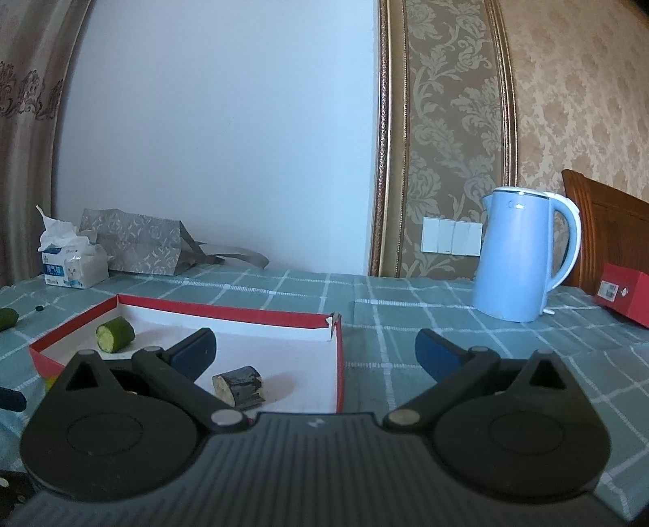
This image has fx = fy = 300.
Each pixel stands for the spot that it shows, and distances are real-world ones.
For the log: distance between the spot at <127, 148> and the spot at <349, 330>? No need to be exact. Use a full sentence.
The estimated distance from the spot at <349, 330> to the spot at <127, 148> is 94 centimeters.
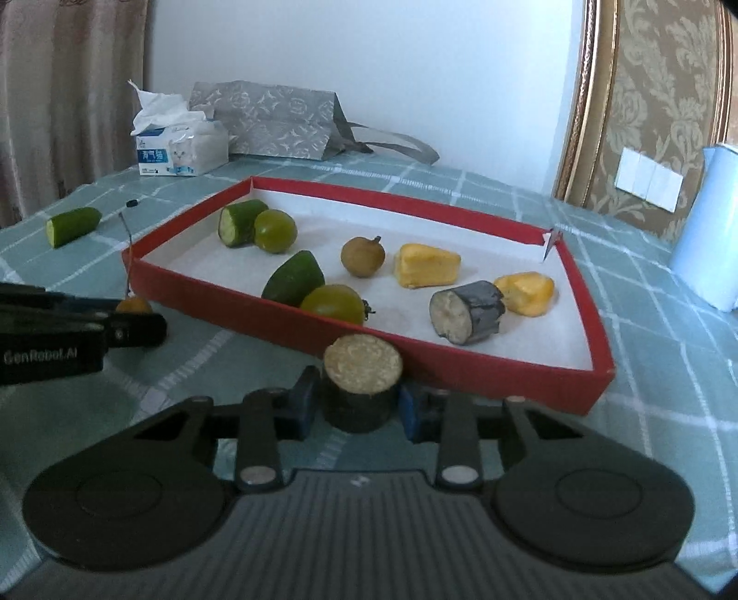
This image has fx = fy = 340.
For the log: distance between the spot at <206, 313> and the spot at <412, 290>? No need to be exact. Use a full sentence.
The estimated distance from the spot at <412, 290> to the spot at <206, 313> is 14 centimeters.
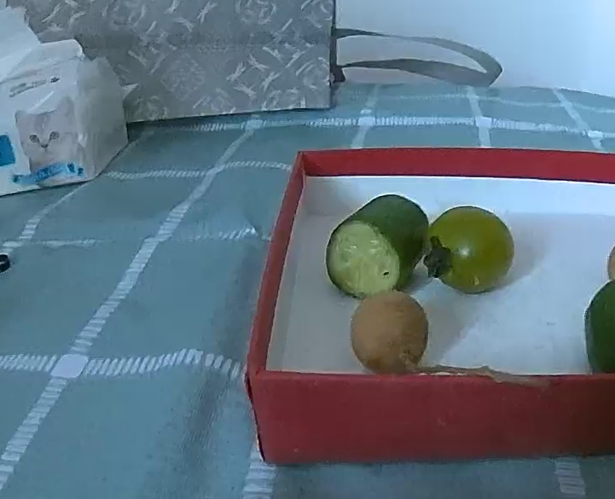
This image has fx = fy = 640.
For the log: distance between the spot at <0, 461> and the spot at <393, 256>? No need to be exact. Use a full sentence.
The estimated distance from the spot at <393, 256> to the spot at <0, 461> is 16 centimeters.
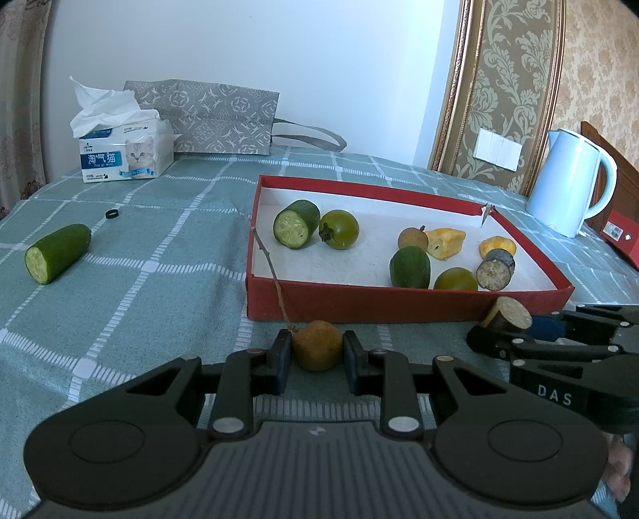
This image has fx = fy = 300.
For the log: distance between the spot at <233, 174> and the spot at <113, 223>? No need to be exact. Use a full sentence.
The estimated distance from the spot at <113, 223> to the spot at <233, 174> is 20 centimeters.
